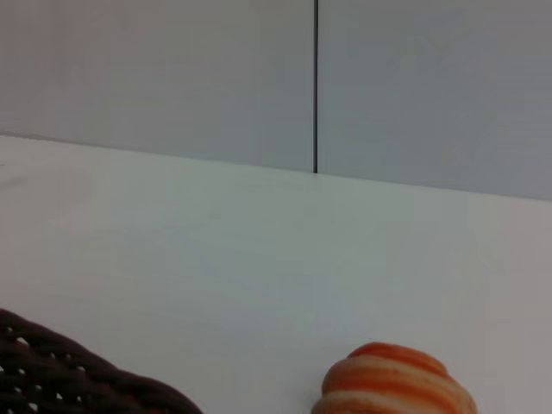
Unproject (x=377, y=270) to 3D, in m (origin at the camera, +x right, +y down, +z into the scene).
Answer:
(0.072, 0.047, 0.394)

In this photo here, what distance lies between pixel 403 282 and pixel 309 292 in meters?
0.07

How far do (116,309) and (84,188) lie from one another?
203mm

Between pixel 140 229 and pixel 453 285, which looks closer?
pixel 453 285

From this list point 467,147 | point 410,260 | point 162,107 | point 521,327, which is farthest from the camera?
point 162,107

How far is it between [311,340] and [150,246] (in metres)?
0.17

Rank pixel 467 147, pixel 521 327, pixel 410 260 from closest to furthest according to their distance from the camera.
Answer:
1. pixel 521 327
2. pixel 410 260
3. pixel 467 147

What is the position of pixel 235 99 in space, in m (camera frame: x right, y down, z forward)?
(-0.047, -0.111, 0.535)

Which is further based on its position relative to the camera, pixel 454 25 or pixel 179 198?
pixel 179 198

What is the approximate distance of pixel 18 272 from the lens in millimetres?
399

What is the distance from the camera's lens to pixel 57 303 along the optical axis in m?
0.37

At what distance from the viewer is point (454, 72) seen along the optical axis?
452mm

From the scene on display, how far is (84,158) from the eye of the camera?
592mm

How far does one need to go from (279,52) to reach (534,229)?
0.28m

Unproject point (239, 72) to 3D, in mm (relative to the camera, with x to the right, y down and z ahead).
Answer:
(-42, -134, 519)

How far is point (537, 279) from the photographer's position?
38.4 cm

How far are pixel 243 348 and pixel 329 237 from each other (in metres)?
0.14

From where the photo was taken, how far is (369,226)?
45.0 cm

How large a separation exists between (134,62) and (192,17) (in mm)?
92

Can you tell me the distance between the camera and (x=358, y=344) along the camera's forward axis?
327mm

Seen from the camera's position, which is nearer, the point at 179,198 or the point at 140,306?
the point at 140,306

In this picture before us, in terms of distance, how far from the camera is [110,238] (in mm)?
439

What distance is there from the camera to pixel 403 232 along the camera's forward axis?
440mm
